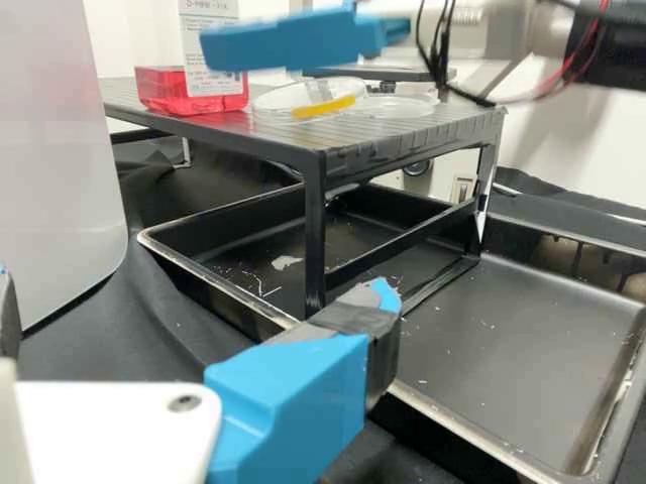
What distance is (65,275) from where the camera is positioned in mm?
354

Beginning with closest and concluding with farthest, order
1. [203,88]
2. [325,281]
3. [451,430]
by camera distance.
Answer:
[451,430] < [325,281] < [203,88]

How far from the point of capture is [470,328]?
348 millimetres

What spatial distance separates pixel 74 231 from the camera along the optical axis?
1.170 ft

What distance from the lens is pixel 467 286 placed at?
40.4 centimetres

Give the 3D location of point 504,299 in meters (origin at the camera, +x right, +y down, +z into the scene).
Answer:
(0.155, 0.048, 0.383)

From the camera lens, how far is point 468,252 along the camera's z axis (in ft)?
1.494

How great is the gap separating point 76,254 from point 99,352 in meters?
0.094

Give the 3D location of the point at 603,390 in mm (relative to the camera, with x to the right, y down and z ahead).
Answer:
(178, 93, 289)

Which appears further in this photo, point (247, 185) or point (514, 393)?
point (247, 185)

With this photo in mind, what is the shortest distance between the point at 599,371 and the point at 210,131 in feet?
1.002

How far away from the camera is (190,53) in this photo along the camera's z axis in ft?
1.079

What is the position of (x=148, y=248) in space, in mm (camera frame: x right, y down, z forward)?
(-143, 4, 378)

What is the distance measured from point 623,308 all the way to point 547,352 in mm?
104

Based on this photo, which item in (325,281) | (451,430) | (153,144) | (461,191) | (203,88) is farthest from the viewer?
(153,144)

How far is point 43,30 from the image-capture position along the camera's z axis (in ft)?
1.018

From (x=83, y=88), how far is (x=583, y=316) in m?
0.426

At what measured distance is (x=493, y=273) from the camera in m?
0.425

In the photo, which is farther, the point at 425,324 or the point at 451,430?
the point at 425,324

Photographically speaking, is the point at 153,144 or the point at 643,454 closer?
the point at 643,454

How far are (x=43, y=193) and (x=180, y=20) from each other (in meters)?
0.156

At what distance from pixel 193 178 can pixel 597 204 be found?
0.588 meters

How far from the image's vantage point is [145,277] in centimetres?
35.0
